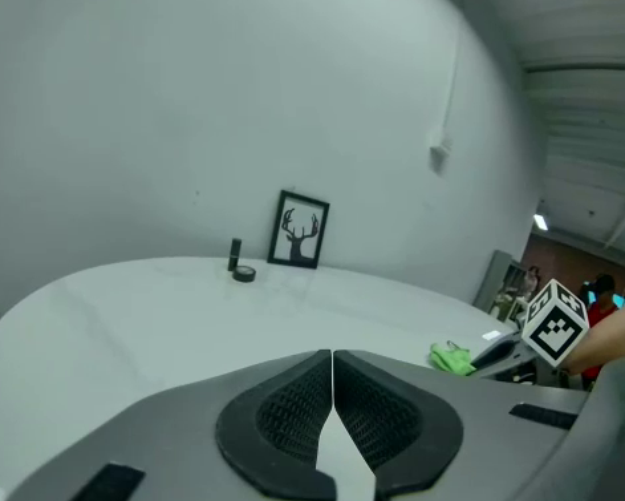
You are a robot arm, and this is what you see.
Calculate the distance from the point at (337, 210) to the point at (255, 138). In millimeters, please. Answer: 318 millimeters
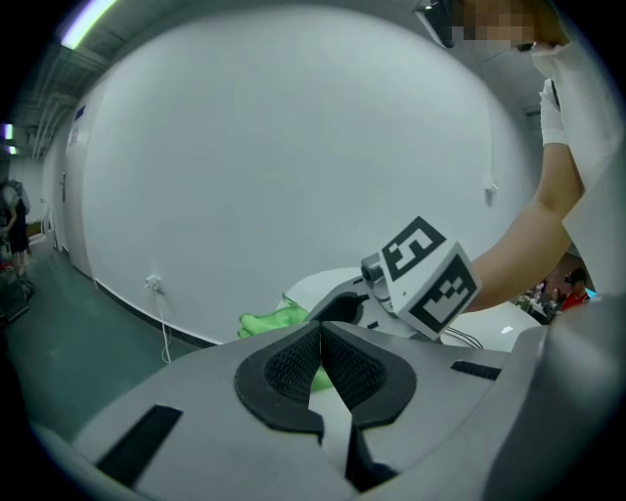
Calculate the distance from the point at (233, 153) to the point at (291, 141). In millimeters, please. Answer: 225 millimeters
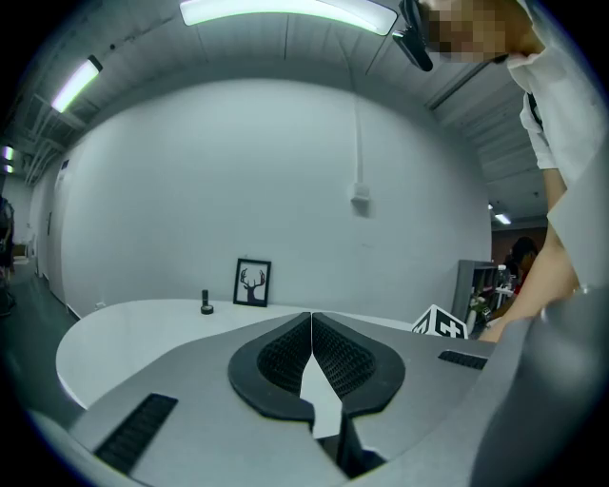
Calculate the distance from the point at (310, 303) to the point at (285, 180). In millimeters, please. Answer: 604 millimeters
